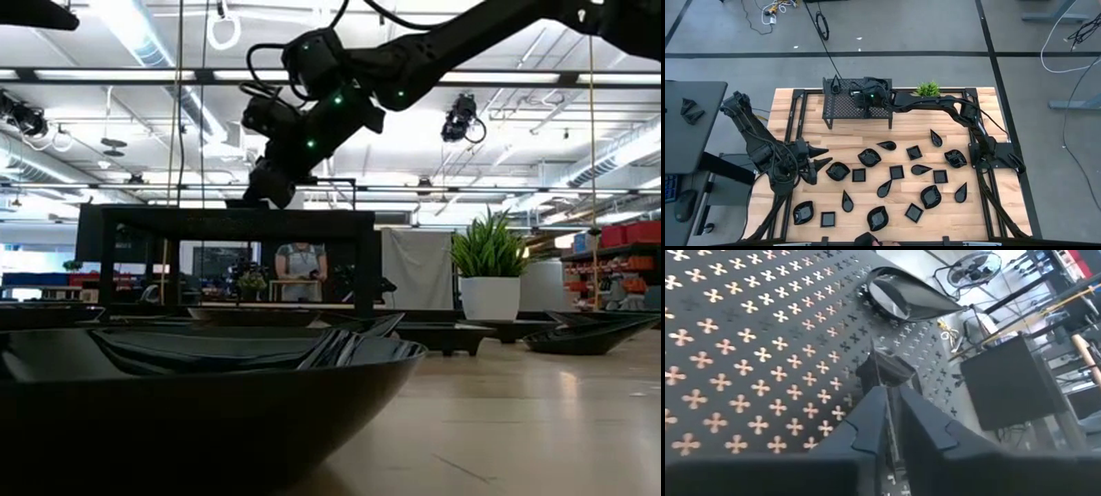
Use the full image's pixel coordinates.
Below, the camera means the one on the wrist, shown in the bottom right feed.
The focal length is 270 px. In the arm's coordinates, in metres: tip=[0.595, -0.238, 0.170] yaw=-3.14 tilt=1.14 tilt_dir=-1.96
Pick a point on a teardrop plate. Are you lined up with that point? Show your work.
Teardrop plate: pixel (904, 300)
Where the gripper would land if lowered vertically: (841, 423)
Offset right in the picture ≈ 0.036 m
Offset up in the picture ≈ 0.095 m
Picture right, in the arm's axes = (cos(yaw), sin(yaw)) = (cos(-3.14), sin(-3.14)) = (-1.000, -0.002)
Picture up, in the arm's axes = (-sin(yaw), cos(yaw)) = (0.002, -1.000)
Move = offset right × picture right + offset up × picture up = 0.036 × (-1.000, -0.002) + 0.095 × (0.002, -1.000) = (-0.036, -0.095) m
Target = tip + move = (0.595, -0.238) + (-0.036, -0.095) = (0.559, -0.333) m
Length of the move = √((-0.036)² + (-0.095)²) = 0.102 m
Lined up (within 0.02 m)? 0.102 ≥ 0.02, so no
